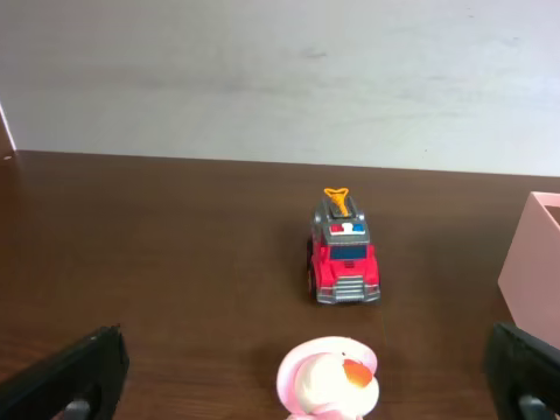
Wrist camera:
<question>Sideways adjustment for the red toy truck at column 344, row 273 in metres?</question>
<answer>right: 0.033 m</answer>
<question>How far is the red toy truck at column 344, row 273 in front of your fingers, counting only the direction they point in metres?</question>
<answer>0.205 m</answer>
